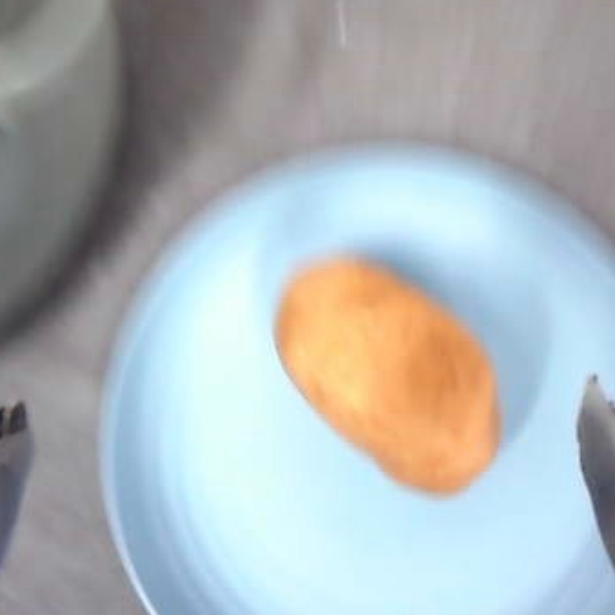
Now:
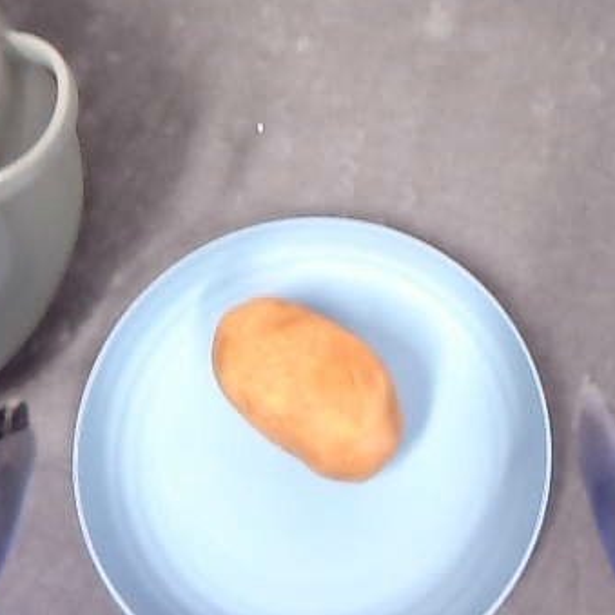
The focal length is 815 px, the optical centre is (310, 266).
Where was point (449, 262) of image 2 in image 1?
[576, 226]
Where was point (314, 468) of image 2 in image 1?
[392, 473]
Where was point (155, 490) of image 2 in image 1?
[197, 467]
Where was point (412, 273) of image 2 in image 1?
[526, 233]
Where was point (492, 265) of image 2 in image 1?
out of view
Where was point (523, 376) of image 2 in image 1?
out of view
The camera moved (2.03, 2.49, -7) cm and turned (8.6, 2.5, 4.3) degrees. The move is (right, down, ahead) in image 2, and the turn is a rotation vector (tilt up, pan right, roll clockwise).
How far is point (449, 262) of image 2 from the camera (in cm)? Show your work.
In image 1: (576, 226)
Lens distortion: small
Without the rotation = (576, 226) rotated by (-8.6, -2.5, -4.3) degrees = (539, 330)
Parallax in x = 539 - 449 = 90 px
Pixels from centre = 539 - 310 = 229 px
Depth = (focal length × move right - pixels from centre × move ahead) / parallax = (815 × 2.03 - 229 × (-7)) / 90 = (1654.45 - (-1603)) / 90 = 3257.45 / 90 = 36.2 cm
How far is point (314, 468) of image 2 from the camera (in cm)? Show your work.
In image 1: (392, 473)
Lens distortion: small
Without the rotation = (392, 473) rotated by (-8.6, -2.5, -4.3) degrees = (380, 602)
Parallax in y = 602 - 468 = 134 px
Pixels from centre = 602 - 266 = 336 px
Depth = (focal length × move down - pixels from centre × move ahead) / parallax = (815 × 2.49 - 336 × (-7)) / 134 = (2029.35 - (-2352)) / 134 = 4381.35 / 134 = 32.7 cm
